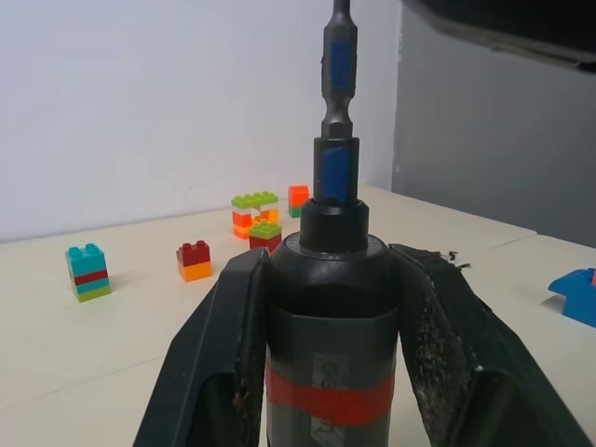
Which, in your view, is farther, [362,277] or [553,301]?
[553,301]

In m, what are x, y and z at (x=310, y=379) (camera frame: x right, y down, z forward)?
(0.003, 0.036, 0.085)

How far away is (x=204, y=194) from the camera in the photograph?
26.17 inches

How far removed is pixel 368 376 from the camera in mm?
85

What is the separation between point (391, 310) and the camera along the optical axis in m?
0.085

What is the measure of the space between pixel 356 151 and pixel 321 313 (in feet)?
0.123

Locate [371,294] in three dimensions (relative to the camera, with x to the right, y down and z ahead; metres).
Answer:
(0.016, 0.016, 0.082)

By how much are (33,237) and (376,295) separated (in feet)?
2.005

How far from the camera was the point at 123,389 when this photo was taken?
0.252 metres

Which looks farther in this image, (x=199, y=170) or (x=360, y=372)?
(x=199, y=170)

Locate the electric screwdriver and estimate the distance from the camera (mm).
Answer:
(326, 307), 81 mm

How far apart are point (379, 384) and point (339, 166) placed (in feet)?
0.174

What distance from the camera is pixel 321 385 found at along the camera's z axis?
0.278ft

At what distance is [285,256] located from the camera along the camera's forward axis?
0.089m

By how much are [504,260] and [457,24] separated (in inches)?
17.11

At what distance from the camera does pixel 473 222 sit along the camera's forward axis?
23.08 inches

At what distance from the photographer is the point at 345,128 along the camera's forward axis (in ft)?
0.272

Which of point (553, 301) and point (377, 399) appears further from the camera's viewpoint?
point (553, 301)
